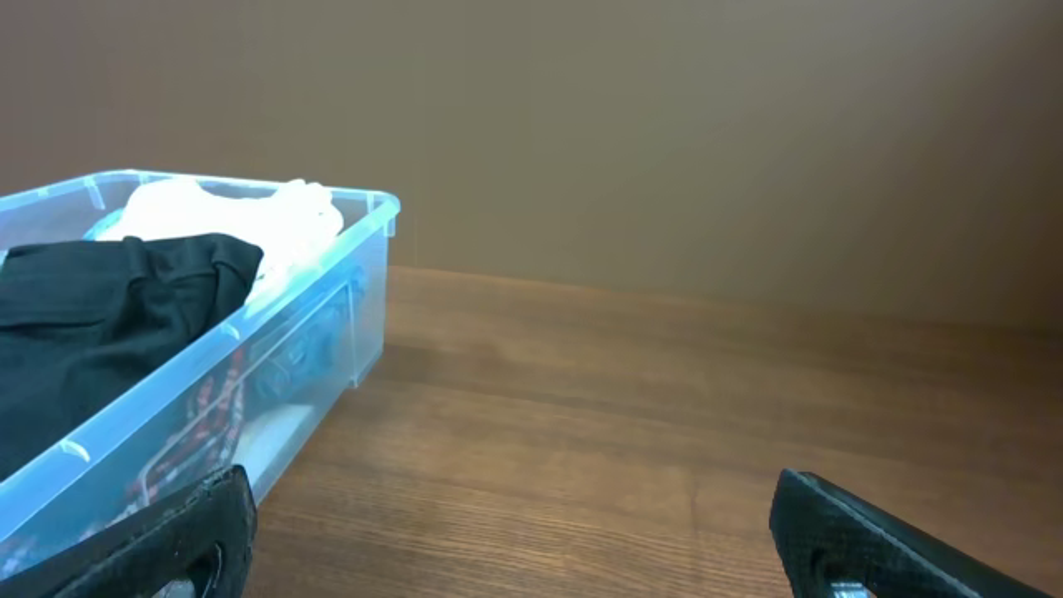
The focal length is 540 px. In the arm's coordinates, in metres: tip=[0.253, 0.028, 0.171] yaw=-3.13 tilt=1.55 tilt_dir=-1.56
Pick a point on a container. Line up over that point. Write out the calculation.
Container: at (293, 349)
Where the gripper would land: below the image
Offset right in the image ≈ -0.138 m
Offset up in the image ≈ 0.211 m
Image right, in the arm's axes = (cos(yaw), sin(yaw)) = (cos(-3.13), sin(-3.13)) = (-1.000, -0.012)
Image up, in the arm's axes = (-sin(yaw), cos(yaw)) = (0.012, -1.000)
Move = offset right * image right + offset up * image up = -0.138 * (-1.000, -0.012) + 0.211 * (0.012, -1.000) = (0.141, -0.209) m
New position = tip + move = (0.253, 0.028) + (0.141, -0.209) = (0.394, -0.181) m
Length of the move = sqrt(0.141^2 + (-0.209)^2) = 0.252 m
Lined up already (within 0.02 m)? 0.252 >= 0.02, so no
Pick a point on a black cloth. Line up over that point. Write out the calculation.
Black cloth: at (108, 304)
Where the gripper would land: below the image
Offset right in the image ≈ -0.198 m
Offset up in the image ≈ 0.156 m
Image right, in the arm's axes = (cos(yaw), sin(yaw)) = (cos(-3.13), sin(-3.13)) = (-1.000, -0.012)
Image up, in the arm's axes = (-sin(yaw), cos(yaw)) = (0.012, -1.000)
Move = offset right * image right + offset up * image up = -0.198 * (-1.000, -0.012) + 0.156 * (0.012, -1.000) = (0.200, -0.154) m
New position = tip + move = (0.253, 0.028) + (0.200, -0.154) = (0.453, -0.126) m
Length of the move = sqrt(0.200^2 + (-0.154)^2) = 0.252 m
Lined up already (within 0.02 m)? 0.252 >= 0.02, so no
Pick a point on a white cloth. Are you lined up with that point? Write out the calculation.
White cloth: at (289, 223)
Where the gripper would land: below the image
Offset right in the image ≈ -0.174 m
Offset up in the image ≈ 0.312 m
Image right, in the arm's axes = (cos(yaw), sin(yaw)) = (cos(-3.13), sin(-3.13)) = (-1.000, -0.012)
Image up, in the arm's axes = (-sin(yaw), cos(yaw)) = (0.012, -1.000)
Move = offset right * image right + offset up * image up = -0.174 * (-1.000, -0.012) + 0.312 * (0.012, -1.000) = (0.178, -0.310) m
New position = tip + move = (0.253, 0.028) + (0.178, -0.310) = (0.431, -0.282) m
Length of the move = sqrt(0.178^2 + (-0.310)^2) = 0.357 m
Lined up (within 0.02 m)? 0.357 >= 0.02, so no
